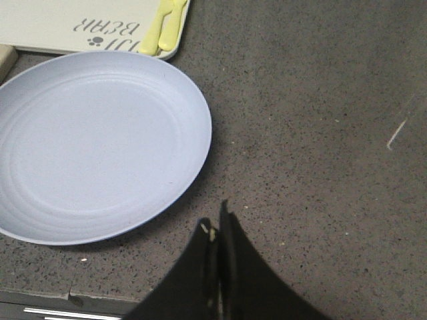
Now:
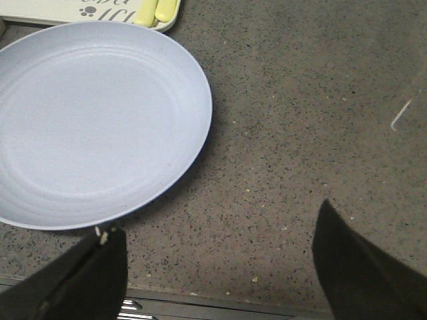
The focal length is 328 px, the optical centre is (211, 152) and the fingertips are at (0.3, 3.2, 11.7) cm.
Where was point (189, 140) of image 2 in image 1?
[190, 160]
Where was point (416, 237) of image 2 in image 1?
[409, 252]
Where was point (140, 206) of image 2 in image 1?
[142, 222]
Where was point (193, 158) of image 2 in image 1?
[194, 177]
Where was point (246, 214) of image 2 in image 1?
[245, 230]
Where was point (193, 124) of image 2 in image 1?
[193, 145]
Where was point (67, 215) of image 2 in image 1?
[73, 231]
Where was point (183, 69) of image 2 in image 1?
[184, 93]
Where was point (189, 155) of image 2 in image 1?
[190, 174]
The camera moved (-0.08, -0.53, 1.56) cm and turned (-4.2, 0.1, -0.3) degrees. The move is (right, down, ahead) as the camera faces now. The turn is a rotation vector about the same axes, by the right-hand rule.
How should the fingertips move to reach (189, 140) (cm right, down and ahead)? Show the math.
In image 1: (190, 160)
Lens distortion: small
Without the rotation = (190, 160) rotated by (4.2, -0.1, 0.3) degrees = (189, 136)
Disparity in y = 136 − 140 = -4 px, too small to triangulate
Depth by eye ≈ 29.3 cm
Right of the camera = (x − centre x) × depth ÷ focal length = (189 − 211) × 29.3 ÷ 328 = -2.0 cm
Down from the camera = (y − centre y) × depth ÷ focal length = (140 − 152) × 29.3 ÷ 328 = -1.1 cm
From the fingertips = (right, down, depth) − fingertips = (-2.0, -1.1, 29.3) − (0.3, 3.2, 11.7) = (-2.3, -4.3, 17.6) cm
Is that point where the fingertips would close? no
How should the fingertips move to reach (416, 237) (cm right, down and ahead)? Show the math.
In image 1: (409, 252)
Lens distortion: small
Without the rotation = (409, 252) rotated by (4.2, -0.1, 0.3) degrees = (404, 227)
Disparity in x = 404 − 416 = -12 px
Pixels from centre = 404 − 211 = 193 px
Depth = (focal length × move right − pixels from centre × move ahead) ÷ disparity = (328 × (-0.08) − 193 × 1.56) ÷ (-12) = (-26.24 − 301.08) ÷ (-12) = -327.32 ÷ (-12) = 27.3 cm
Right of the camera ≈ 16.9 cm
Down from the camera ≈ 7.0 cm
From the fingertips = (right, down, depth) − fingertips = (16.9, 7.0, 27.3) − (0.3, 3.2, 11.7) = (16.6, 3.8, 15.6) cm
Is that point where the fingertips would close? no
